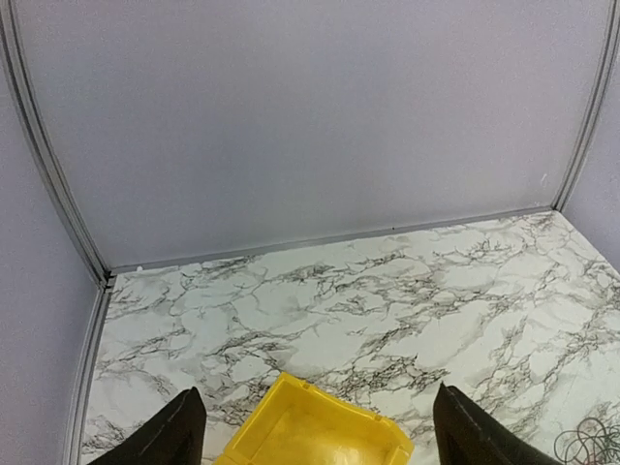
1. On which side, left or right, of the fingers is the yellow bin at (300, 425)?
Left.
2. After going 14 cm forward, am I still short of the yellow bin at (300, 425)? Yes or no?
Yes.
